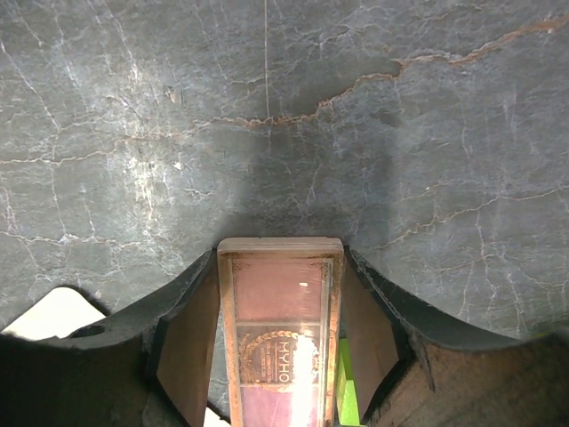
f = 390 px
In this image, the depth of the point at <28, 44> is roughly 124 mm.
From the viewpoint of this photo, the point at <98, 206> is 145 mm away.
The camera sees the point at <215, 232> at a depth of 149 mm.
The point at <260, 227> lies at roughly 148 mm from the camera.
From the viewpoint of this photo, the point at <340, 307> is 155 mm away.
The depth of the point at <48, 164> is 139 mm.
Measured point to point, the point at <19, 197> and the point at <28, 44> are 55 mm apart.
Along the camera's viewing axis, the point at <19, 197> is 144 mm out.
